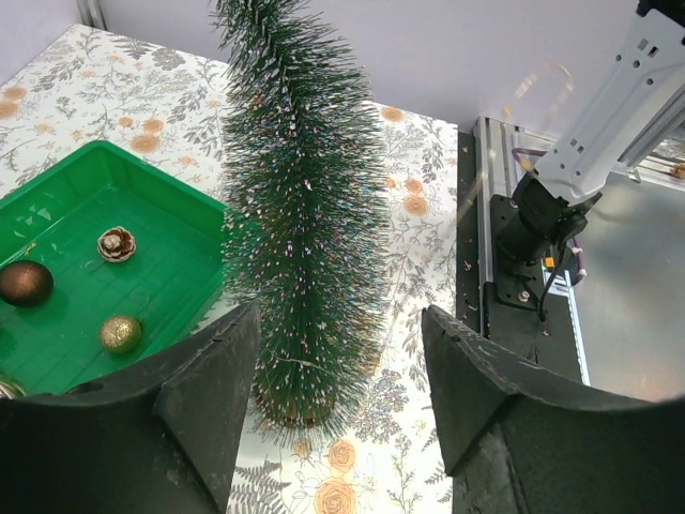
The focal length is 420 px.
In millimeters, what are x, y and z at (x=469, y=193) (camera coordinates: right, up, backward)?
(202, 109, -673)

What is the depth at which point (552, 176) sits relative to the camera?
48.1 centimetres

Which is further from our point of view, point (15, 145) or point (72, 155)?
point (15, 145)

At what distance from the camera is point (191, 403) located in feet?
0.28

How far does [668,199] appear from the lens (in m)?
0.75

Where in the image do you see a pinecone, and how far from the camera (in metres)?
[116, 242], 0.456 metres

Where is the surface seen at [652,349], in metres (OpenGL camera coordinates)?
(0.413, -0.119, -0.553)

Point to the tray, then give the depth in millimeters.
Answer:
(64, 322), 431 millimeters

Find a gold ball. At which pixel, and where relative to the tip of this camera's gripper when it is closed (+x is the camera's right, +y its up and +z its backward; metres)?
(121,333), offset (-0.214, -0.051, -0.252)

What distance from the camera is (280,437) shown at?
409 mm

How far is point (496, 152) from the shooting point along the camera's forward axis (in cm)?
73.7

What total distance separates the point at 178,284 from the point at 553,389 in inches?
18.29

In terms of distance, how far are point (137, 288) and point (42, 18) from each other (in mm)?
520

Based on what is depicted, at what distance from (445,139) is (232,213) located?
23.24 inches

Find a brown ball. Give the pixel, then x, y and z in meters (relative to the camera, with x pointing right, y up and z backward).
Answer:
(24, 283), at (-0.315, -0.022, -0.406)

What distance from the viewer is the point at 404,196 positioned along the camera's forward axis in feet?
2.08

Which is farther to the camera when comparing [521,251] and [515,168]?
[515,168]

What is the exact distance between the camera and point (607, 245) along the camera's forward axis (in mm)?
653

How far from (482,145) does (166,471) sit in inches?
30.12

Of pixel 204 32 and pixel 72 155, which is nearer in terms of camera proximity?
pixel 72 155

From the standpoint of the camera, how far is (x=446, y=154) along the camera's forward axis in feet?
2.33
